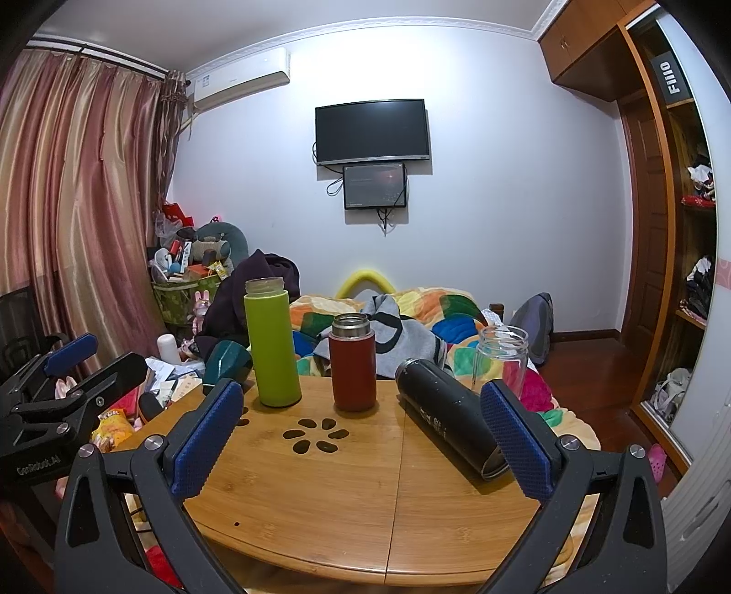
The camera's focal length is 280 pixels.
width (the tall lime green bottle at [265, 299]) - 6.0 cm
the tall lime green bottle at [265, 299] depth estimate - 35.1 cm
